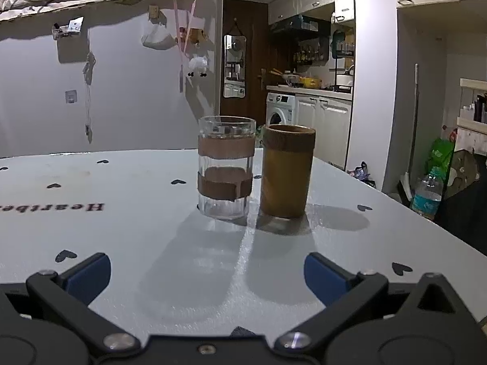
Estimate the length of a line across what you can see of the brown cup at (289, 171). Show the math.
True size ~ 6.7 cm
Edges: (261, 170), (310, 172)
Size in the image = sqrt((310 - 261)**2 + (172 - 170)**2) = 49 px
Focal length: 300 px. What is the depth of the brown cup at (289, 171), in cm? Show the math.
Distance from the camera = focal length * true size / size in the image = 300 * 6.7 / 49 = 41.0 cm
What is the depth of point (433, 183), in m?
1.287
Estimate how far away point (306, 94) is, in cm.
251.6
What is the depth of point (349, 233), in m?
0.362
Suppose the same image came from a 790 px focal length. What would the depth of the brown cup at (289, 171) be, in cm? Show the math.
Distance from the camera = focal length * true size / size in the image = 790 * 6.7 / 49 = 108.0 cm
